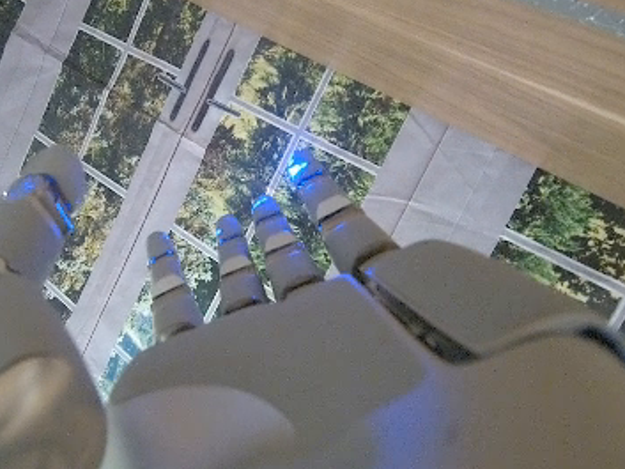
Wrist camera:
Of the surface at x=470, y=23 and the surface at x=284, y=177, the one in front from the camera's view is the surface at x=470, y=23.
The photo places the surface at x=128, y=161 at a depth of 0.585 metres.
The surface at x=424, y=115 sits 0.525 metres from the camera.
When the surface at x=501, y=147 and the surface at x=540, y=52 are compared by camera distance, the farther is the surface at x=501, y=147.
